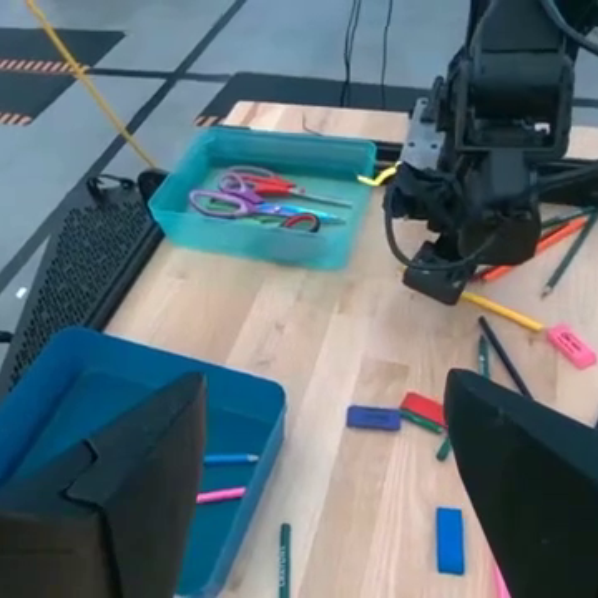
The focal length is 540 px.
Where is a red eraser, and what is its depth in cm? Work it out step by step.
Pixel: (562, 338)
Opposite edges: (551, 327), (591, 364)
Size in the image = √((591 - 551)² + (364 - 327)²) = 54 px
True size ≈ 5.2 cm
Distance = focal length · true size / size in the image = 540 · 5.2 / 54 = 52.0 cm
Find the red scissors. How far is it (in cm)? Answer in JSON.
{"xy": [266, 183], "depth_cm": 75.0}
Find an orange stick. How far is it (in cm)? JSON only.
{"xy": [572, 226], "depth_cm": 65.4}
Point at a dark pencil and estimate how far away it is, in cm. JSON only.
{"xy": [487, 331], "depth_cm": 56.8}
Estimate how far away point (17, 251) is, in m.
2.128
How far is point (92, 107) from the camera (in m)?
2.813
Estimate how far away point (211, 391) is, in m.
0.529
